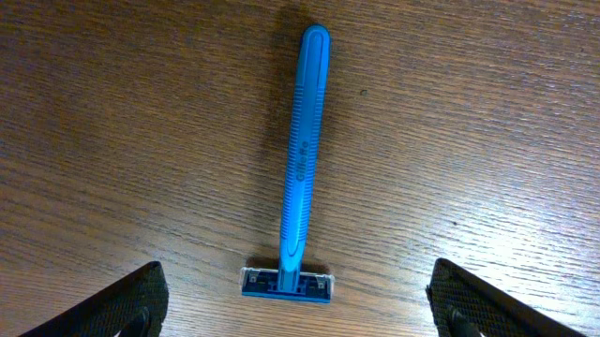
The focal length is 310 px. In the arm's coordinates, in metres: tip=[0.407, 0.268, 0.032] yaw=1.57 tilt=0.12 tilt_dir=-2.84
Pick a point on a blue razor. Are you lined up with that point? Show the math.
Blue razor: at (286, 284)
Where the gripper would land: (300, 236)
Gap right in the picture ≈ -0.006 m
Gap up in the picture ≈ -0.026 m
Picture right, in the arm's axes = (cos(yaw), sin(yaw)) = (cos(1.57), sin(1.57)) = (0.001, 1.000)
Picture up, in the arm's axes = (-sin(yaw), cos(yaw)) = (-1.000, 0.001)
Move = gap right * picture right + gap up * picture up = -0.006 * (0.001, 1.000) + (-0.026) * (-1.000, 0.001) = (0.026, -0.006) m
Target = tip + move = (0.407, 0.268) + (0.026, -0.006) = (0.433, 0.262) m
Distance to move = sqrt(0.026^2 + (-0.006)^2) = 0.027 m
Lined up (within 0.02 m)? 0.027 >= 0.02, so no
